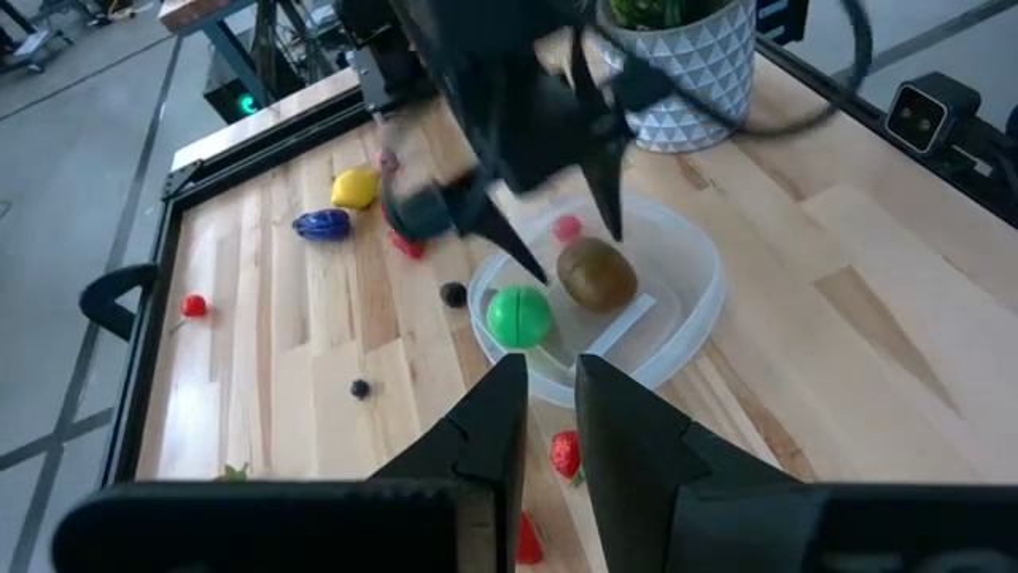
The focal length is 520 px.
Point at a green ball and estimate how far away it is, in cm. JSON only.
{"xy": [517, 315], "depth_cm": 37.7}
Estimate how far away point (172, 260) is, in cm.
64.3
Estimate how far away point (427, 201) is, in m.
0.311
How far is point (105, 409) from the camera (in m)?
1.809
